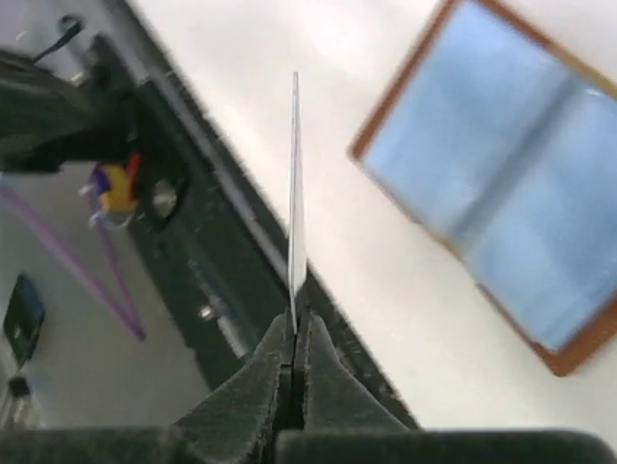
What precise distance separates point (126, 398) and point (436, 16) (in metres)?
0.47

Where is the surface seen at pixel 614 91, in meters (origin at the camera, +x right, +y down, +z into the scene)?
(0.123, -0.056, 0.226)

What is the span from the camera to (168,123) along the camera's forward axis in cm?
47.2

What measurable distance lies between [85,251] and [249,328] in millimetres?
281

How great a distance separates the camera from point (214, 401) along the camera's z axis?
0.294 feet

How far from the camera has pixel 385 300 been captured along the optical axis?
32.2 centimetres

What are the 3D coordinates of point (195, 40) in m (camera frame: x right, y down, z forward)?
(-0.085, -0.144, 0.438)

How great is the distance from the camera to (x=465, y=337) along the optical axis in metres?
0.28

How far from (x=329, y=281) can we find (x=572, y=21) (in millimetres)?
192

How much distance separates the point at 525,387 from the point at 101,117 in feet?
1.25

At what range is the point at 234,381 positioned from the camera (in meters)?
0.10

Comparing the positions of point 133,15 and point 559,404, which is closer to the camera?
point 559,404

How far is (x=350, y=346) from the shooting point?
34.4cm

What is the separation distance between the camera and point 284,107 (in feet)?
1.21

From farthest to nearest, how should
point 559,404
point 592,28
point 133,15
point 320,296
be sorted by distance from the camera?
point 133,15, point 320,296, point 559,404, point 592,28

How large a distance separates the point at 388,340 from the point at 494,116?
0.14 meters

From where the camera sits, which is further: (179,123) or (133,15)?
(133,15)

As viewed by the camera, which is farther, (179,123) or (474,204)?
(179,123)

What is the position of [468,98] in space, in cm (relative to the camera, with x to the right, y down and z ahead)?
(7.2, -5.9, 25.7)

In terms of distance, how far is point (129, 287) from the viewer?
1.785ft

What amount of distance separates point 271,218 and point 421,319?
0.440 ft

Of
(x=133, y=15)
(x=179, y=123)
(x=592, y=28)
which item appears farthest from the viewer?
(x=133, y=15)

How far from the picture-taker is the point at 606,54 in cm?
22.8
